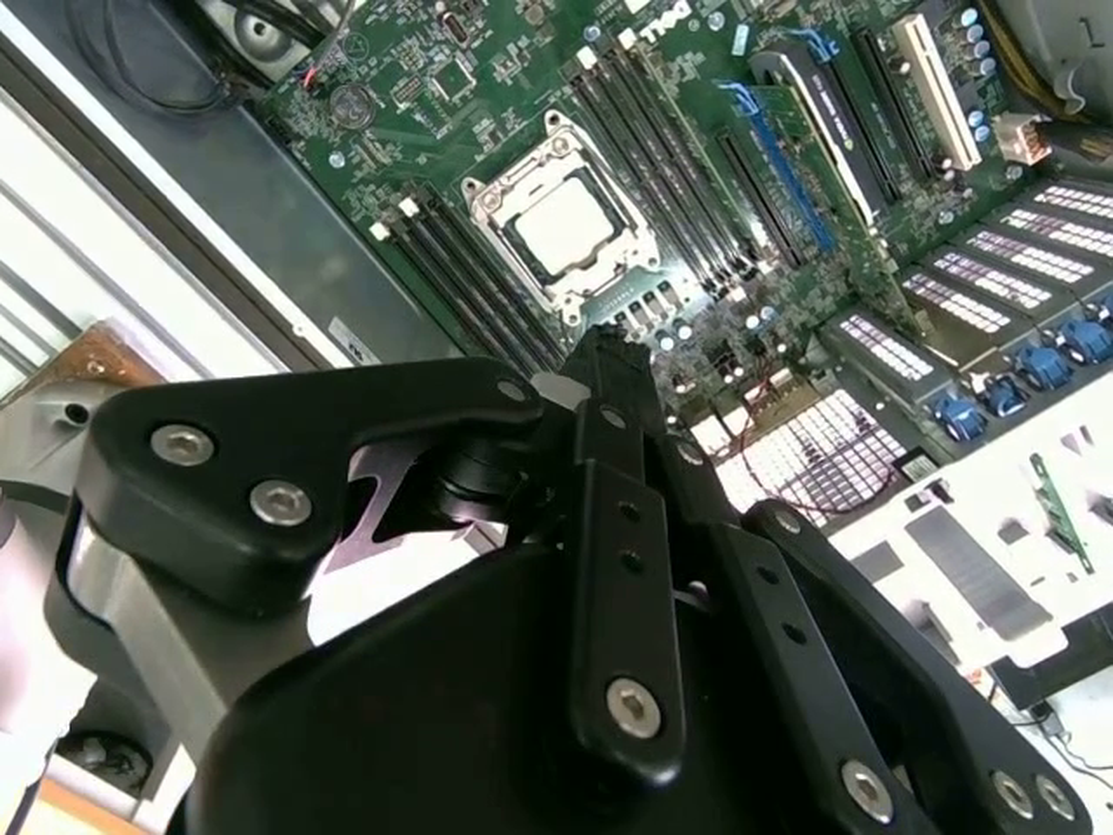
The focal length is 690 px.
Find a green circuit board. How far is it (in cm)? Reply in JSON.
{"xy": [439, 94], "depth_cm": 34.7}
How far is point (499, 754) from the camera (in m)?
0.063
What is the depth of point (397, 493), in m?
0.109
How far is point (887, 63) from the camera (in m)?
0.334
